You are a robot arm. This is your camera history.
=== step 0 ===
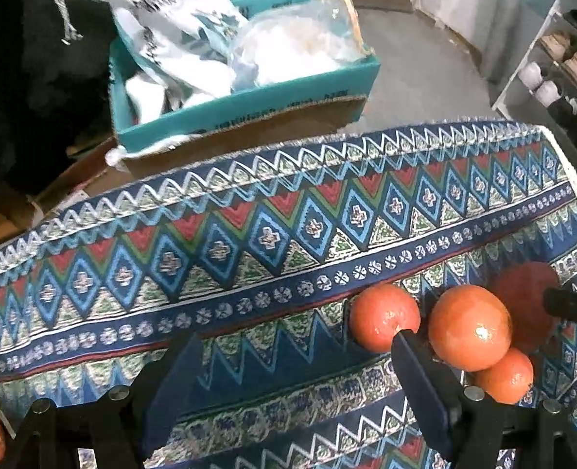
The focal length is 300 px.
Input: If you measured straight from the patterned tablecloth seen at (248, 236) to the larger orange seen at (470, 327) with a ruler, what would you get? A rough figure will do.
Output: 6 inches
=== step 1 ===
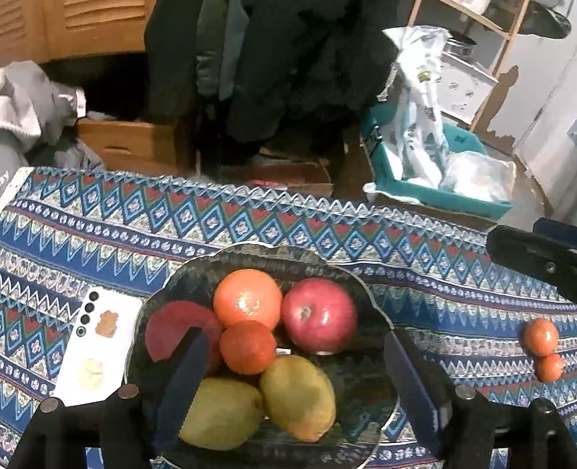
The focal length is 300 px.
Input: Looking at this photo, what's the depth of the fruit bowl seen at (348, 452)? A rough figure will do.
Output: 9 inches
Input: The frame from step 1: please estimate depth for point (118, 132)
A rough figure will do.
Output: 27 inches
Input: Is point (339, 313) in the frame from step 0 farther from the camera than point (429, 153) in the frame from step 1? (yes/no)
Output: No
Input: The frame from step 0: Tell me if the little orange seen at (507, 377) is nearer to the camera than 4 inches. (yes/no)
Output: No
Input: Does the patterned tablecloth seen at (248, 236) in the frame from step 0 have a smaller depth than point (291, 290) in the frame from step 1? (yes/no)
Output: Yes
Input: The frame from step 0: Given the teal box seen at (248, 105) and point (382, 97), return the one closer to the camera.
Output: The teal box seen at (248, 105)
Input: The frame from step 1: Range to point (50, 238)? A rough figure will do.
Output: 11 inches
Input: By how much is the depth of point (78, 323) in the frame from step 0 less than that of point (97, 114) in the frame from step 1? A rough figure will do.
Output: 20 inches
